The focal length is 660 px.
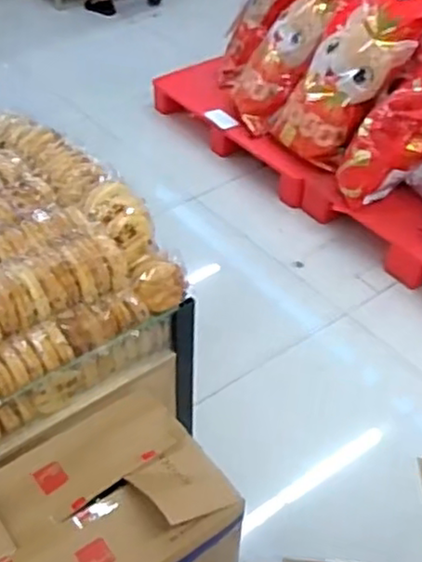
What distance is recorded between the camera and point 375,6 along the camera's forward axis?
2.233m

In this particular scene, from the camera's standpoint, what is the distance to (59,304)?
2.945 ft

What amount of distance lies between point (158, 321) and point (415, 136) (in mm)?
1499

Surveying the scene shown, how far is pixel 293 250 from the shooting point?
243.7cm

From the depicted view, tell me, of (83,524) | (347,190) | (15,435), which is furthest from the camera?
(347,190)

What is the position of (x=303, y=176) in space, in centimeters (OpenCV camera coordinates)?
(32.5, -37.0, 243.7)

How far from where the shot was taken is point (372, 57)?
7.585 feet

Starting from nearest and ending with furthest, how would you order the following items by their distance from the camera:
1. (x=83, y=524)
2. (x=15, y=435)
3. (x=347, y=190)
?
(x=83, y=524), (x=15, y=435), (x=347, y=190)

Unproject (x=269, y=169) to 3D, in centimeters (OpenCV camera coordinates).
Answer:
(22.1, -43.4, 265.3)

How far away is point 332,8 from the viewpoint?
2441 mm

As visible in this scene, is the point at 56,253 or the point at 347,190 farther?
the point at 347,190

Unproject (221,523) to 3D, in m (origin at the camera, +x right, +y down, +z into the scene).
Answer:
(0.014, 0.336, 0.907)

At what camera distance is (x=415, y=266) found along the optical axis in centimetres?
217.8

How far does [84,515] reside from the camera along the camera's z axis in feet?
2.894

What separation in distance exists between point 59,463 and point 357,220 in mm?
1599

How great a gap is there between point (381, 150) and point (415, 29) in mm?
412

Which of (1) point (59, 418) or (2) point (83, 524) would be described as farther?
(1) point (59, 418)

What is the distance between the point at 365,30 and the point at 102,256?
1701 mm

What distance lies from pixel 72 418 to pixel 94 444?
6.2 centimetres

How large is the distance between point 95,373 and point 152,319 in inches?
4.77

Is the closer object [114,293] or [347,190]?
[114,293]

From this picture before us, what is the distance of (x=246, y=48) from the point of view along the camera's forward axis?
9.170 ft

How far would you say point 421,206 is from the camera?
7.520 feet
